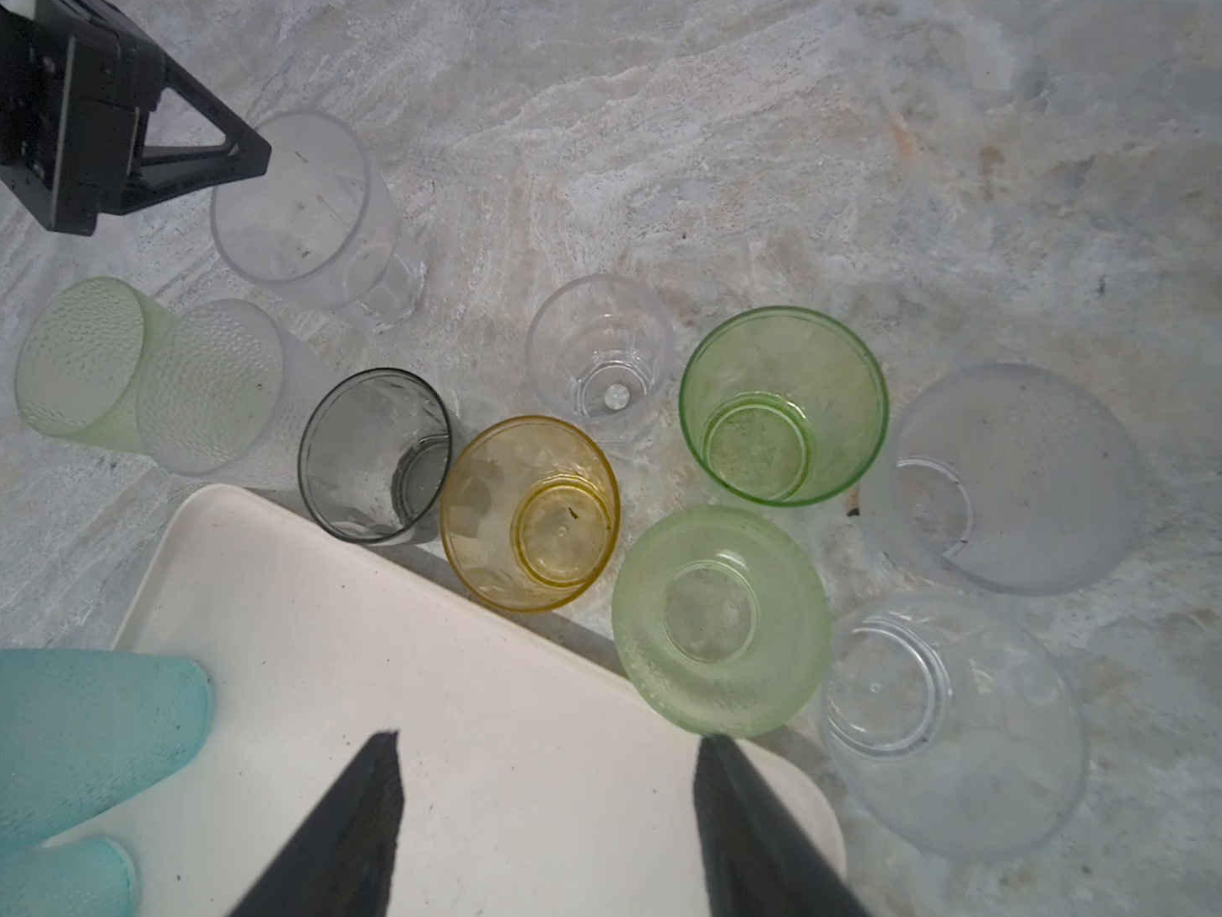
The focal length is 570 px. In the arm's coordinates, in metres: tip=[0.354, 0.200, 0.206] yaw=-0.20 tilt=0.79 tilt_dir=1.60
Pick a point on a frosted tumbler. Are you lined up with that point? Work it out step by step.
Frosted tumbler: at (4, 743)
Going straight down, the gripper lands at: (629, 678)
Error right in the image ≈ -0.224 m
Error up in the image ≈ -0.017 m
Image right, in the arm's axes = (cos(yaw), sin(yaw)) = (cos(-0.20), sin(-0.20)) = (0.980, -0.199)
Image up, in the arm's axes = (-sin(yaw), cos(yaw)) = (0.199, 0.980)
Move = error right × image right + error up × image up = -0.224 × (0.980, -0.199) + (-0.017) × (0.199, 0.980) = (-0.223, 0.028) m
Target = tip + move = (0.354, 0.200) + (-0.223, 0.028) = (0.131, 0.228) m
Distance to move = √((-0.223)² + 0.028²) = 0.225 m
Lined up (within 0.02 m)? 0.225 ≥ 0.02, so no
